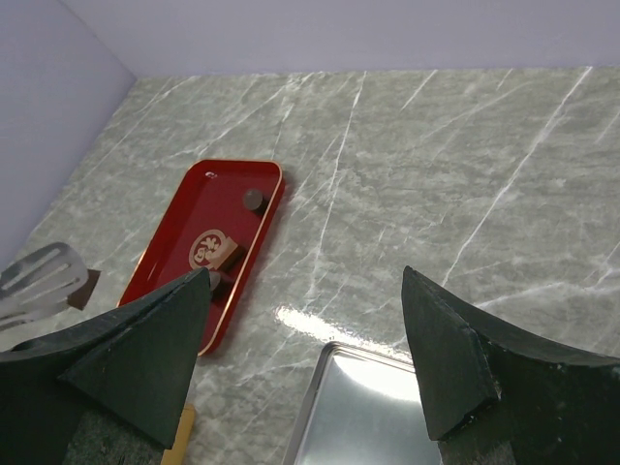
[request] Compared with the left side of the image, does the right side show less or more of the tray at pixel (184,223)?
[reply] Less.
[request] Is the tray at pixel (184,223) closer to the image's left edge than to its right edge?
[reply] Yes.
